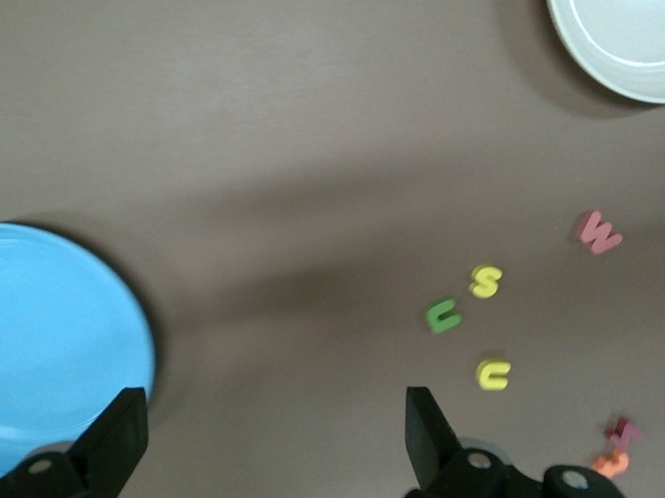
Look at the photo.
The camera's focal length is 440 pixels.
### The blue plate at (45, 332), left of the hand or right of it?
Looks like left.

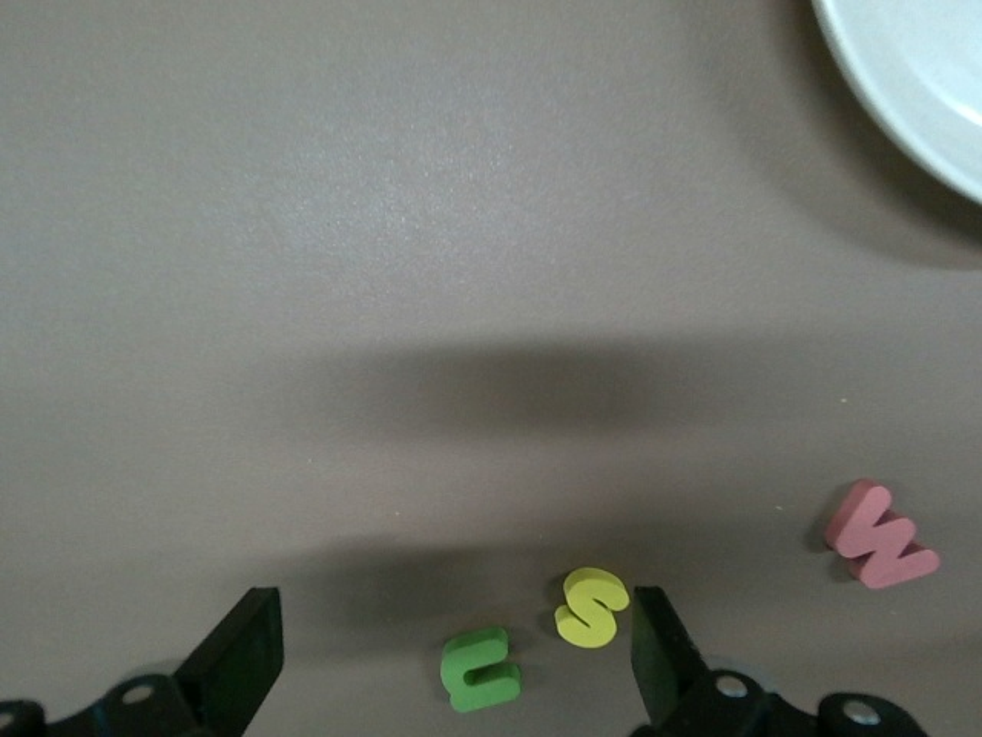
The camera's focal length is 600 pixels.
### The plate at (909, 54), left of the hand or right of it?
Looks like right.

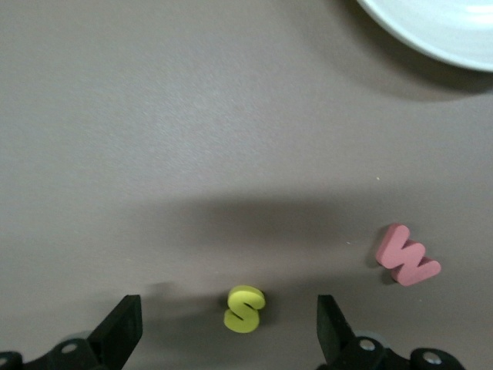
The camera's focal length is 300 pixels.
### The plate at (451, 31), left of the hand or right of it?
Looks like right.

